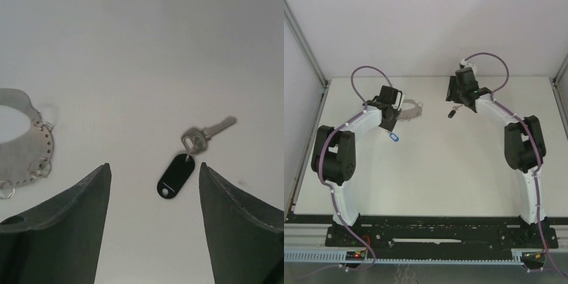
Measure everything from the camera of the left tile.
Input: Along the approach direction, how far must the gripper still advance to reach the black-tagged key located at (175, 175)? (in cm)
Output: 4.7cm more.
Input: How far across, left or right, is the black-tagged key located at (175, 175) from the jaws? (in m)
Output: Estimate: 0.020m to the right.
